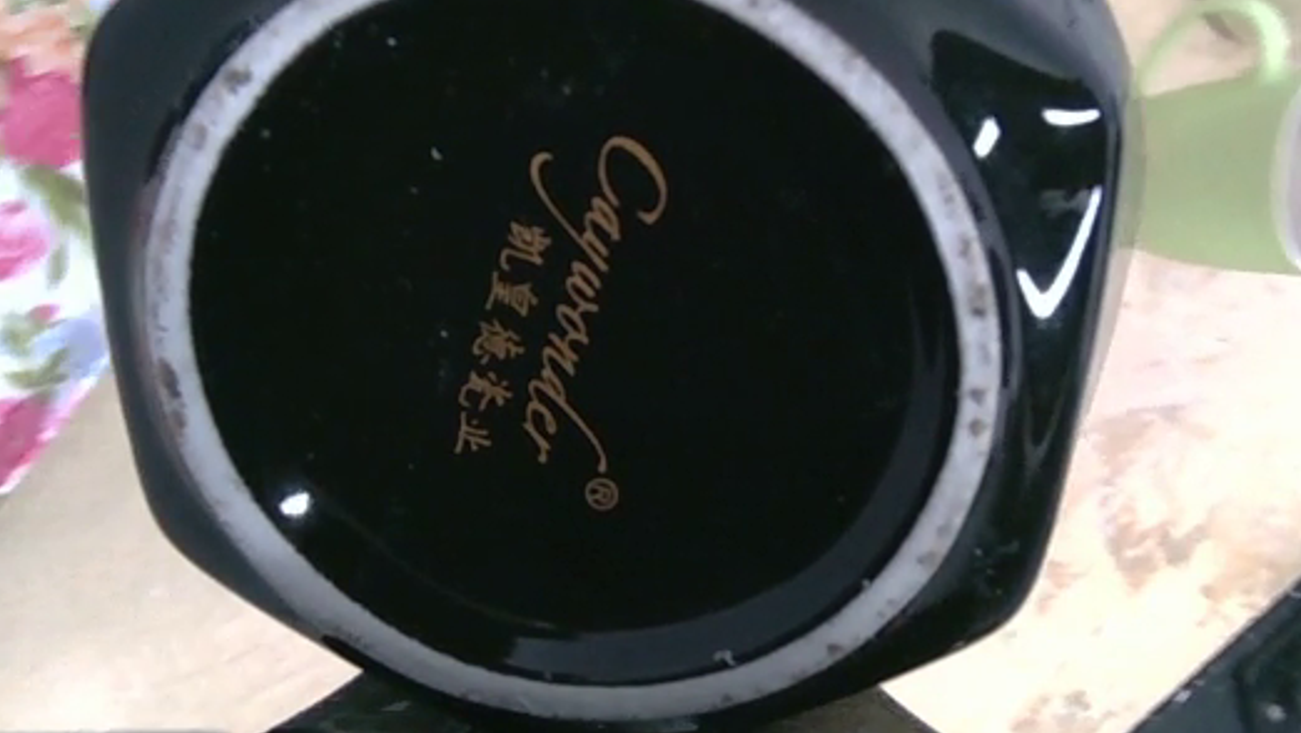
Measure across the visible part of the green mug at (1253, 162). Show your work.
Real size ≈ 9.9 cm
Opposite edges: (1236, 267), (1278, 14)
Size in the image = √((1278 - 1236)² + (267 - 14)²) = 256 px
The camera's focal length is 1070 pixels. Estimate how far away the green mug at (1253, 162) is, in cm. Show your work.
Depth = focal length × real size / size in the image = 1070 × 9.9 / 256 = 41.4 cm
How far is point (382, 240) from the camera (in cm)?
7.3
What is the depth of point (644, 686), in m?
0.08
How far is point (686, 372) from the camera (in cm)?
7.5
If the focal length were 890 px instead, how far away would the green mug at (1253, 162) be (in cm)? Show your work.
Depth = focal length × real size / size in the image = 890 × 9.9 / 256 = 34.4 cm
